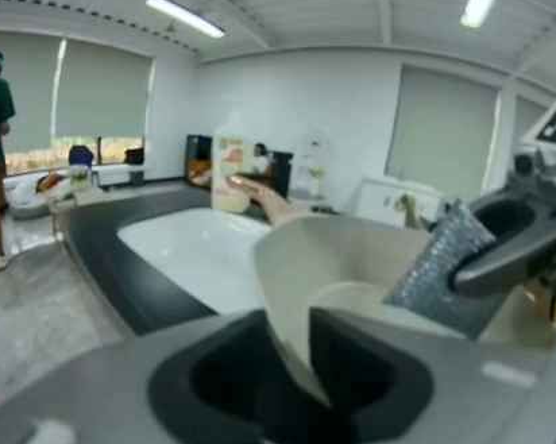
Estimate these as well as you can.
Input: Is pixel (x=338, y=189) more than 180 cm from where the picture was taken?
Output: Yes.
